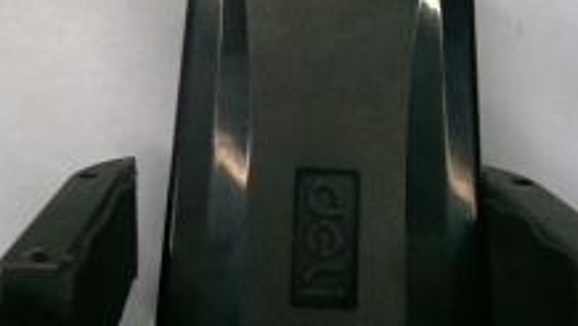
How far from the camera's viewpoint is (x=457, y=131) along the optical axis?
0.275 ft

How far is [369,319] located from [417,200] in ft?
0.06

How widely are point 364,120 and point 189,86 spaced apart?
25 mm

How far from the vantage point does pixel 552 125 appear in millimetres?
128

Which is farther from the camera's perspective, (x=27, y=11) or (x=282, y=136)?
(x=27, y=11)

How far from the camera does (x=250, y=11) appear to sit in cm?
8.4

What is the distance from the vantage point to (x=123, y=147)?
116 mm

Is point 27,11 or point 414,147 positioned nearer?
point 414,147

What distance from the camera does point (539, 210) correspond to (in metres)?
0.08

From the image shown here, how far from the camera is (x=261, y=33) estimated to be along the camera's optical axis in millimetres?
83

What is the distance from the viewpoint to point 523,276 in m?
0.07

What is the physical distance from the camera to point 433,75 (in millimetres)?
85

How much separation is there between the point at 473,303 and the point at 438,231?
0.01 metres

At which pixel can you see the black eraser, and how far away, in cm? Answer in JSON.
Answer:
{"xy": [327, 168], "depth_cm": 8.0}

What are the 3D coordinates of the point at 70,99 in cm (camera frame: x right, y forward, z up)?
(-4.6, 11.8, 1.3)

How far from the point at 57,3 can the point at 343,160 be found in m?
0.08

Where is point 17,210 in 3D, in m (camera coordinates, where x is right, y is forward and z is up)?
(-0.055, 0.111, -0.010)
